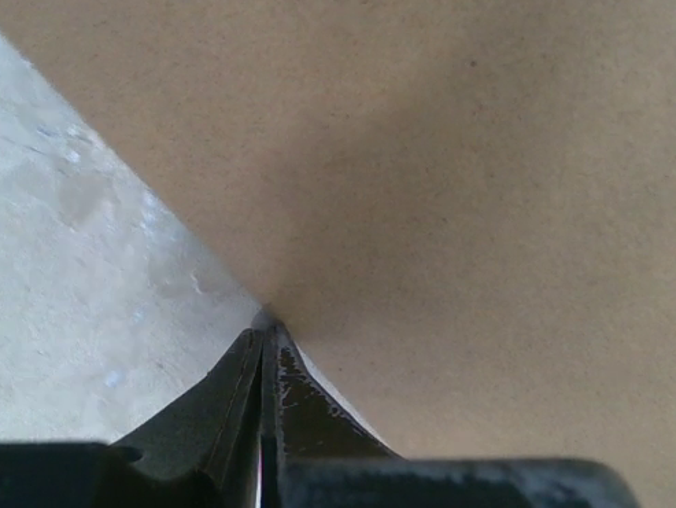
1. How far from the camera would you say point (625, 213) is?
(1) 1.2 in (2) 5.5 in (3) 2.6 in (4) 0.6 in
2
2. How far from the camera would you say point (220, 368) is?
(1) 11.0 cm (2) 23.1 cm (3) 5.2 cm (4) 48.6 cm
1
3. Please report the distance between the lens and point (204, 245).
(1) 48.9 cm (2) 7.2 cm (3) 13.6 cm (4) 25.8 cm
3
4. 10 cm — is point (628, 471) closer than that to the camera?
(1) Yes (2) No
2
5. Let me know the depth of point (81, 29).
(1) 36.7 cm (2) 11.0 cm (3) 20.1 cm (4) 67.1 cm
2
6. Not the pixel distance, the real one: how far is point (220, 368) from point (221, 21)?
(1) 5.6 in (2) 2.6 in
2
